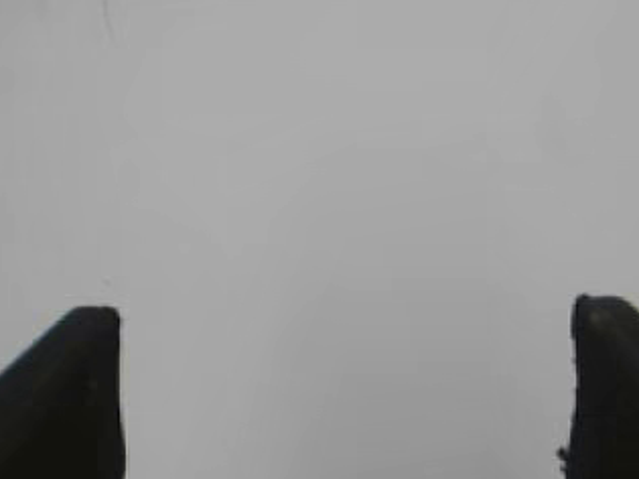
<question>What's the distance to point (224, 141) from the camera position?</question>
<answer>46.2 centimetres</answer>
<question>How far off is point (149, 244) from whoever took this picture?</question>
<answer>42.8 centimetres</answer>
<question>What's the 3D distance point (96, 459) to point (149, 244)?</question>
<answer>32.3 centimetres</answer>
